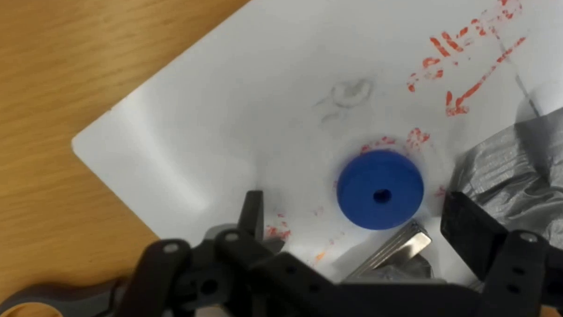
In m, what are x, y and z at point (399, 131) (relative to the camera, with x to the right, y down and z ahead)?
(0.053, -0.012, 0.153)

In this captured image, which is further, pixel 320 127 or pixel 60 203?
pixel 60 203

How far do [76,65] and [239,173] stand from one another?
85 mm

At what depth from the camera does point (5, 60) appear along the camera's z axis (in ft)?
0.499

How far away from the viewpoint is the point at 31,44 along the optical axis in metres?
0.149

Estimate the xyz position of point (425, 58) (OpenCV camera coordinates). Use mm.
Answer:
(59, -41, 139)

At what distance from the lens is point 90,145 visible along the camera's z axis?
0.540 ft

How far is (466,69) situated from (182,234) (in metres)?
0.156

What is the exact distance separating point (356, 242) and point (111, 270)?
0.456ft

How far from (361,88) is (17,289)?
22.8 centimetres

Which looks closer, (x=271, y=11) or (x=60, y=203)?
(x=271, y=11)

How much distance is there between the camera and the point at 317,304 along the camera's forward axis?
7.9 cm

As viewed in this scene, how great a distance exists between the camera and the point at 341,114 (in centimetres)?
15.1

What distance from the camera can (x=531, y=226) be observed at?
15.7 cm

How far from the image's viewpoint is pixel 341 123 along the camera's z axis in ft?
0.501

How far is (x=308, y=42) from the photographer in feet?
0.457

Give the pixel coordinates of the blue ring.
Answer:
[381, 190]

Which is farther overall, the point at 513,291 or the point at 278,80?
the point at 278,80
